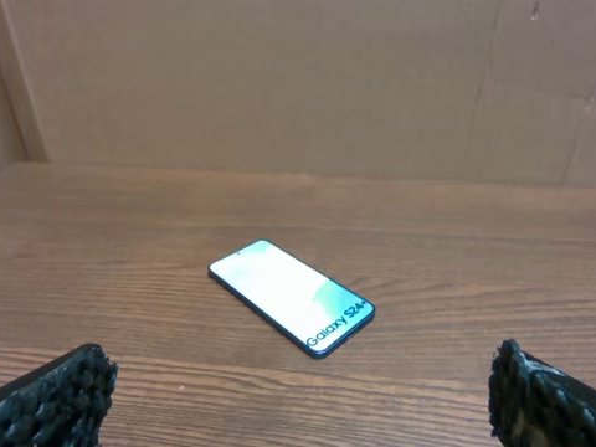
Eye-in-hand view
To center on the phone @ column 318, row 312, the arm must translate right.
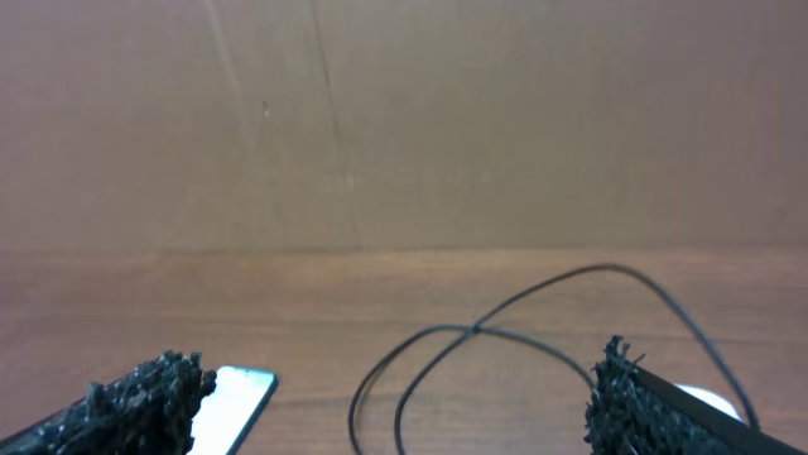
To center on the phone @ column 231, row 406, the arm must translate left.
